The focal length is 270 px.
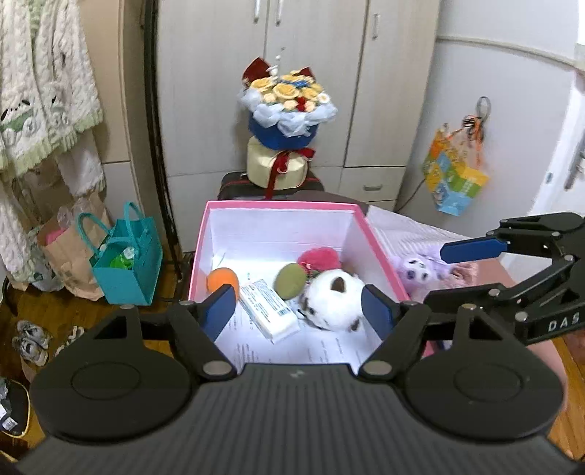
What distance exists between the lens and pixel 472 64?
72.4 centimetres

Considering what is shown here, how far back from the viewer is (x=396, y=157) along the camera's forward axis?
115.3cm

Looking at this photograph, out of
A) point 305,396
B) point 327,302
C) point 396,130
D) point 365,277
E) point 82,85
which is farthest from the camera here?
point 396,130

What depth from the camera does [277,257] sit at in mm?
408

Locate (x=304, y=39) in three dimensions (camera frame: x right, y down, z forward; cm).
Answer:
(2.9, -61.6, 75.7)

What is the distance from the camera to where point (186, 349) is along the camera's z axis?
66 millimetres

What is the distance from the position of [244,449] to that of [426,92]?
132.0cm

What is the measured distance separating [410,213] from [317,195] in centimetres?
80.7

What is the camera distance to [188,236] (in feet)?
3.641

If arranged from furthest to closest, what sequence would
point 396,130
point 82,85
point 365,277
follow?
1. point 396,130
2. point 82,85
3. point 365,277

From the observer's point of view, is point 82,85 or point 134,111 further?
point 134,111

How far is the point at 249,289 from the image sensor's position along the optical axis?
0.339 meters

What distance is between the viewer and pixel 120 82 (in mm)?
740

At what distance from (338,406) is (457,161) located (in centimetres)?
91.6

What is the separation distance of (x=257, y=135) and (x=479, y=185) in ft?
2.354

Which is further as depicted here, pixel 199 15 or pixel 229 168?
pixel 229 168

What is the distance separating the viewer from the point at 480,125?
28.71 inches

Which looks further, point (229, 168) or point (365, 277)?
point (229, 168)

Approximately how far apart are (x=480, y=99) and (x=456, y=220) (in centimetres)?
46.8

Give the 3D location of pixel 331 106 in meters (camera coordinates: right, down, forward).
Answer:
(0.101, -0.332, 0.709)

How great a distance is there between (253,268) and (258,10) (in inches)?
30.92

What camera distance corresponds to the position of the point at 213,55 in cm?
71.7

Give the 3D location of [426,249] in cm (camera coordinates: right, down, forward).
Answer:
(24.9, 4.7, 47.6)
